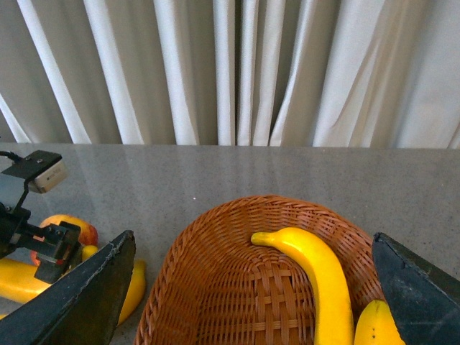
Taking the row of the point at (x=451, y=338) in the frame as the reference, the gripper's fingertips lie above it.
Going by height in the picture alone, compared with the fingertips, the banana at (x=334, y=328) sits lower.
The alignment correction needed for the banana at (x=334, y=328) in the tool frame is 8.5 centimetres to the right and 17.6 centimetres down.
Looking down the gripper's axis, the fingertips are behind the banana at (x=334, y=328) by 7.6 centimetres.
